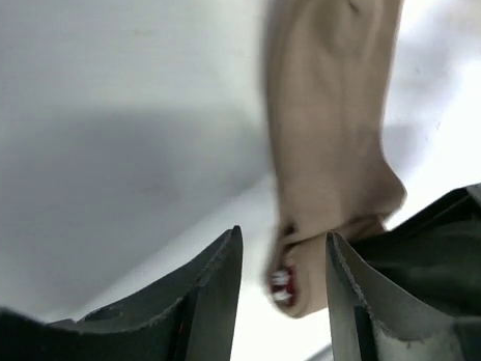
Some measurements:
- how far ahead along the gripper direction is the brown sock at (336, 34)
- 0.080 m
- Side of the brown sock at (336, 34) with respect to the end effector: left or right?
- right
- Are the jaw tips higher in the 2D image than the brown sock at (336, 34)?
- no
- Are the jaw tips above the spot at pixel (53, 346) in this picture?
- yes
